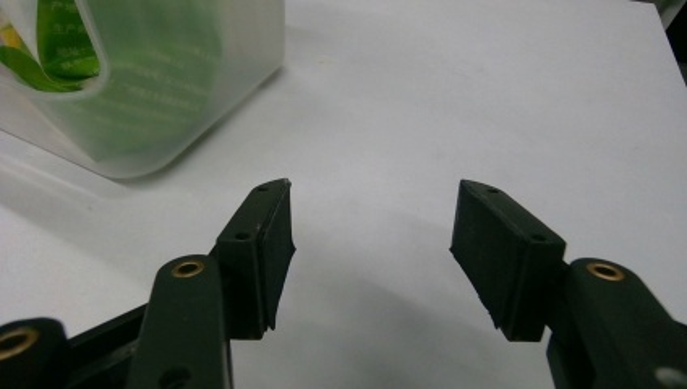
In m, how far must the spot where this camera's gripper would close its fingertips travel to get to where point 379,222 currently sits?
0.03

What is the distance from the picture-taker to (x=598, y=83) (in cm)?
21.7

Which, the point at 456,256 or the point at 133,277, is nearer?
the point at 456,256

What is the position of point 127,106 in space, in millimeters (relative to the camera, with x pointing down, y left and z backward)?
(-32, 79, -128)

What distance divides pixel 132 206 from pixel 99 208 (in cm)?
1.4

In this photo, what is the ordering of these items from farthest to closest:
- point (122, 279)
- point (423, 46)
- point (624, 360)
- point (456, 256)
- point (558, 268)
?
point (423, 46), point (122, 279), point (456, 256), point (558, 268), point (624, 360)

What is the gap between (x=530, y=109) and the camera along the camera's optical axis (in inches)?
7.82

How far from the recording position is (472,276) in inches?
3.57

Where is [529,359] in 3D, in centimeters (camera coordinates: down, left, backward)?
(5.2, -5.9, -11.1)

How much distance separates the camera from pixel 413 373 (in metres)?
0.11

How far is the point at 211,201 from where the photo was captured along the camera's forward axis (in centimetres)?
15.2

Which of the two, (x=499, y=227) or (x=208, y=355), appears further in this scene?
(x=499, y=227)

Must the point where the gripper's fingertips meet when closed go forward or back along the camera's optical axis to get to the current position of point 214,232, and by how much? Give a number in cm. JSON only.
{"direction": "forward", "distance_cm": 2.9}

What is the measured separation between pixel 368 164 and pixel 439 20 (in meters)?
0.17

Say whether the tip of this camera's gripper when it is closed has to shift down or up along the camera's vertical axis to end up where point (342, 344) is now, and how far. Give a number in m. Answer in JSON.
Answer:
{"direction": "down", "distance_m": 0.042}

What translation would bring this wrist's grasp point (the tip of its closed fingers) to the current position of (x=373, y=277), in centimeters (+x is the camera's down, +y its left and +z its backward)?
(2.4, -0.2, -1.7)

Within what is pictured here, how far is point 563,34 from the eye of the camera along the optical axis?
26.1 centimetres

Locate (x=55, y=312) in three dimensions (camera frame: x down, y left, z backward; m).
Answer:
(0.040, 0.098, -0.119)

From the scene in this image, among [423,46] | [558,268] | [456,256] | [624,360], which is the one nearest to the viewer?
[624,360]

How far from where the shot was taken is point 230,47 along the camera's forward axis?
0.16m

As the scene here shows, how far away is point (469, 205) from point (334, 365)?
0.210 ft

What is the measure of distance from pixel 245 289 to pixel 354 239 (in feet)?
0.24

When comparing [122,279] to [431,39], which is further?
[431,39]

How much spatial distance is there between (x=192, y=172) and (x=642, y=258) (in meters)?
0.19

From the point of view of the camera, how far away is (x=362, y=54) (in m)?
0.24

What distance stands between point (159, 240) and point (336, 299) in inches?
2.93

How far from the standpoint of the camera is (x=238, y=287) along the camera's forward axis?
2.81 inches
